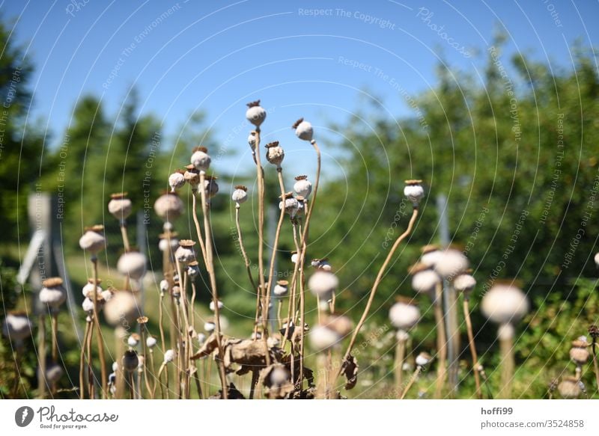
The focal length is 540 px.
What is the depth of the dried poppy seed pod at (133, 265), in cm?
70.9
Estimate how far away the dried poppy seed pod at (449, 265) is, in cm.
74.5
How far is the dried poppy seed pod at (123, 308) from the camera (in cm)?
75.1
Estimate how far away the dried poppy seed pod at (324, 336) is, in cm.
76.3
